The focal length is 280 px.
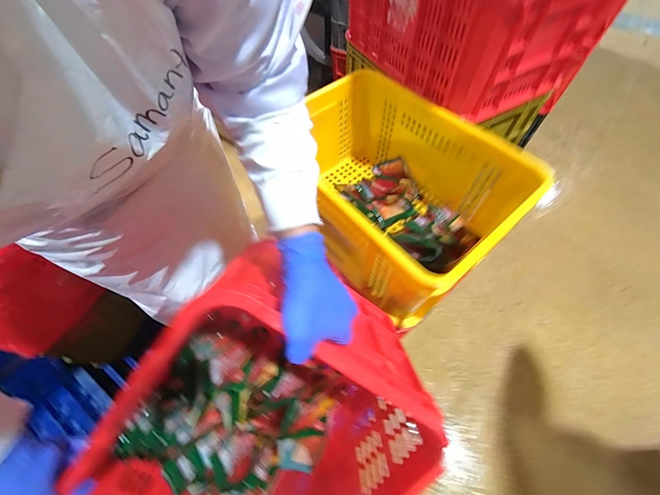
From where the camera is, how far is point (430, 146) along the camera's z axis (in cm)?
70.0

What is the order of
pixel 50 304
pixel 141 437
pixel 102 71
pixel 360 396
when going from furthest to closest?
pixel 50 304 > pixel 360 396 > pixel 141 437 > pixel 102 71

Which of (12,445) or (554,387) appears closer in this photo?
(12,445)

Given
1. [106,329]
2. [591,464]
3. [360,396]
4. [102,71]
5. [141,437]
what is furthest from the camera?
[591,464]

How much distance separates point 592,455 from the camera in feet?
3.086

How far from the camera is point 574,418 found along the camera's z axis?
982mm

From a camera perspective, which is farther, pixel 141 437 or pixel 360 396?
pixel 360 396

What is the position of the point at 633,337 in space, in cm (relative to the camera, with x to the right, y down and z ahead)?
(122.2, 36.0, 112.9)

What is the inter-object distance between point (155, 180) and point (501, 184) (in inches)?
25.67

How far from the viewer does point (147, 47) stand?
0.167 metres

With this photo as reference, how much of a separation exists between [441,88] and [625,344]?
4.217 feet

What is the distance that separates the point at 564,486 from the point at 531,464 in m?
0.107

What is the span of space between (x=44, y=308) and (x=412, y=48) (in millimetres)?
1089

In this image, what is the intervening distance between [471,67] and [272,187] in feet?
1.699

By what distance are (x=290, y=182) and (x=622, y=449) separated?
56.47 inches

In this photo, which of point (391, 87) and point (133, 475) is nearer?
point (133, 475)

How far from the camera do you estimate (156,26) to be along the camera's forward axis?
6.26 inches

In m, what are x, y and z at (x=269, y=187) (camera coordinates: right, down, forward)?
(-0.061, -0.059, 0.279)

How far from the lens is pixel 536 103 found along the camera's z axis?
69.6 centimetres

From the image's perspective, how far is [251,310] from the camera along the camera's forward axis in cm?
27.1

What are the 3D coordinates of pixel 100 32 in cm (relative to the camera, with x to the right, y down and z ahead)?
(-11.7, -10.9, 14.3)

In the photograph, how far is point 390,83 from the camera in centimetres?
69.0

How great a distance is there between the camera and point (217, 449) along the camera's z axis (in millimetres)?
529
